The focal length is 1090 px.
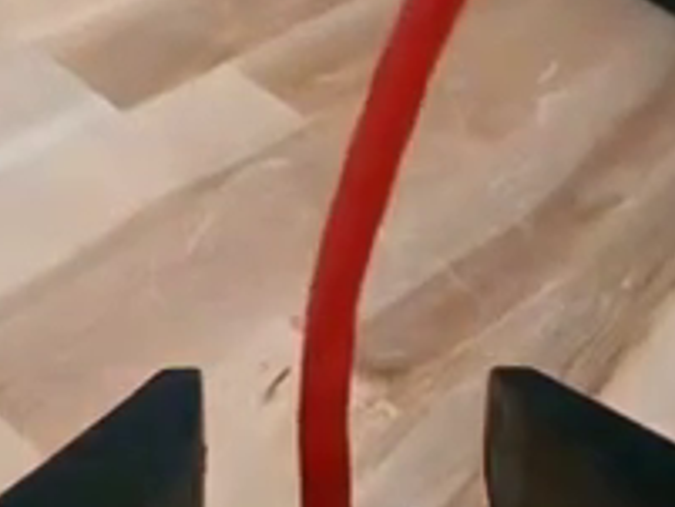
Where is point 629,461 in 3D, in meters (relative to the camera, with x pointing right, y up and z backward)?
(0.021, -0.015, -0.083)

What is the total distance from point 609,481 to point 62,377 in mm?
208

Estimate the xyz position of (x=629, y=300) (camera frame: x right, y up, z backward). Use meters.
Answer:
(0.092, -0.015, -0.360)

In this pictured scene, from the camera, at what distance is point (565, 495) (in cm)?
8.6

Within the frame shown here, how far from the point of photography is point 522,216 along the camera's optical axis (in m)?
0.38

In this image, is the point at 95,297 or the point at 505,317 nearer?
the point at 95,297

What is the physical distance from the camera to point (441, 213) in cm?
36.3

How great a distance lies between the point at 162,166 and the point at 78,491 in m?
0.27

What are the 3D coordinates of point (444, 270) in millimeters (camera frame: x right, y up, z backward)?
(32, -5, -343)

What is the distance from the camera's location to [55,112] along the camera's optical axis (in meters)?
0.34

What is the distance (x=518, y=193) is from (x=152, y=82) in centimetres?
13.2

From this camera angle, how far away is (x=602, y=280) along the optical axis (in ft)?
1.19

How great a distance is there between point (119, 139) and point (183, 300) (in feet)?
0.22

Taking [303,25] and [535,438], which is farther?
[303,25]

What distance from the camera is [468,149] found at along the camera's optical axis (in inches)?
15.52

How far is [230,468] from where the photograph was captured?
0.26 m

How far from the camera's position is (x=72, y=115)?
339 millimetres

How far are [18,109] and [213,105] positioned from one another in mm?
67

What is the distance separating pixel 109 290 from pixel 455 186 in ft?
0.44

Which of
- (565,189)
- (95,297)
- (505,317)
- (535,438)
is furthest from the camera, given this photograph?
(565,189)

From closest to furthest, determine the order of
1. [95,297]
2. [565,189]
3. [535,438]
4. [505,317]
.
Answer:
[535,438] → [95,297] → [505,317] → [565,189]

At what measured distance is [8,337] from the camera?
10.64 inches
